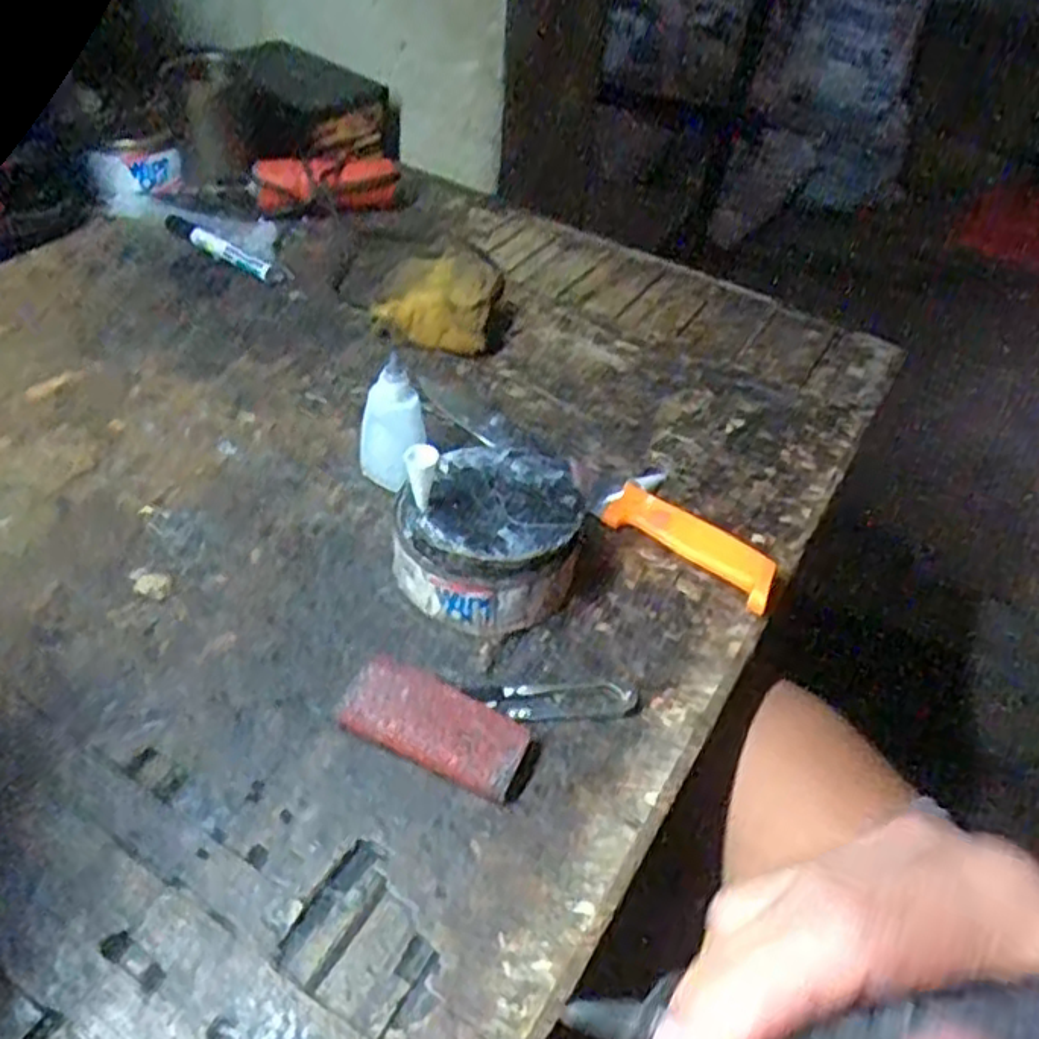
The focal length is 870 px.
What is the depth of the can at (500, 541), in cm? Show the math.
Opposite edges: (486, 445), (486, 639)
Actual span parallel to the image plane ≈ 10.8 cm
Span in the image = 639 - 445 = 194 px
Depth = focal length · actual span / span in the image = 870 · 10.8 / 194 = 48.4 cm
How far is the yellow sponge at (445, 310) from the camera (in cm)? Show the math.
Opposite edges: (372, 305), (495, 305)
Actual span parallel to the image plane ≈ 9.5 cm
Span in the image = 495 - 372 = 123 px
Depth = focal length · actual span / span in the image = 870 · 9.5 / 123 = 67.2 cm
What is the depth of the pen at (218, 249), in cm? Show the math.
Opposite edges: (164, 221), (283, 280)
Actual span parallel to the image plane ≈ 11.0 cm
Span in the image = √((283 - 164)² + (280 - 221)²) = 133 px
Depth = focal length · actual span / span in the image = 870 · 11.0 / 133 = 72.0 cm
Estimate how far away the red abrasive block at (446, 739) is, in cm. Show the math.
Opposite edges: (349, 684), (521, 769)
Actual span parallel to the image plane ≈ 9.3 cm
Span in the image = √((521 - 349)² + (769 - 684)²) = 192 px
Depth = focal length · actual span / span in the image = 870 · 9.3 / 192 = 42.1 cm
